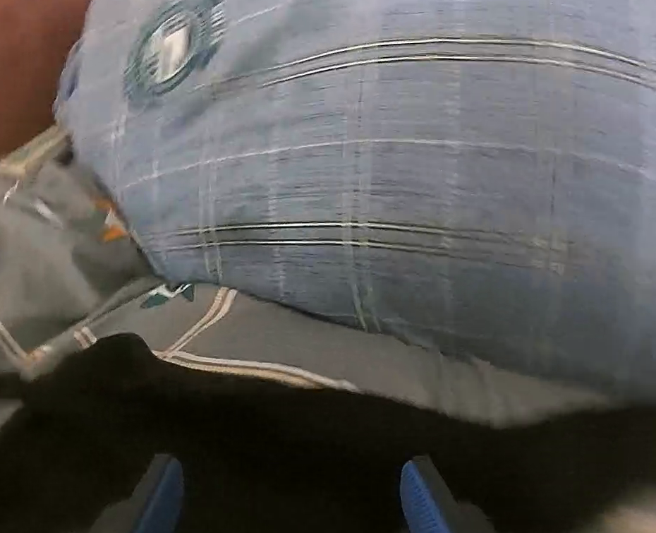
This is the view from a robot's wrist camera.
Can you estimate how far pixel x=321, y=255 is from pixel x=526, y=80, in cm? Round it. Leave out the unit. 22
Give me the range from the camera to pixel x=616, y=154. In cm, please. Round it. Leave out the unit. 26
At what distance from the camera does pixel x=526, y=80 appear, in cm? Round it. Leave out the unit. 28
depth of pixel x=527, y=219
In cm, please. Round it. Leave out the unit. 29
